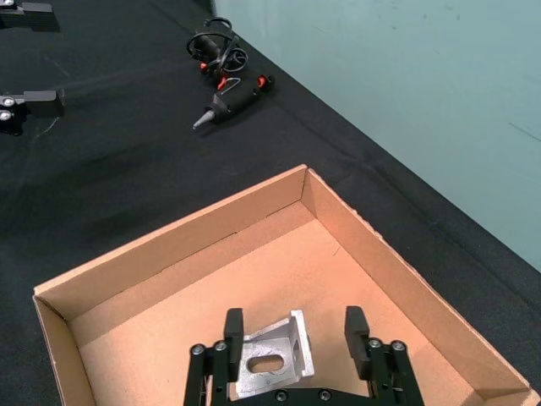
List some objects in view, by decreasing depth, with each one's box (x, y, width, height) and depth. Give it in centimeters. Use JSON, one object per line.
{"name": "black soldering iron", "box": [187, 18, 87, 111], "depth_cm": 36.2}
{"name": "brown cardboard box", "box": [34, 166, 505, 240], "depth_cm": 21.6}
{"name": "silver metal bracket", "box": [235, 310, 79, 88], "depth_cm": 21.0}

